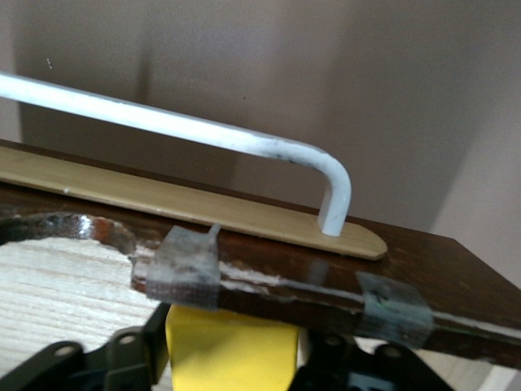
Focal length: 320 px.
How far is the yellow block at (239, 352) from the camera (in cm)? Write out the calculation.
Actual size ≈ 4.7 cm
Endpoints: (168, 347), (296, 357)
Apparent size = √((296 − 168)² + (357 − 347)²) = 128 px
Depth = focal length × actual size ÷ apparent size = 320 × 4.7 ÷ 128 = 11.8 cm
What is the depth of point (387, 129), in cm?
24.9
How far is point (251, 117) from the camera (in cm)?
24.9
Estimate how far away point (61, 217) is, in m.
0.094
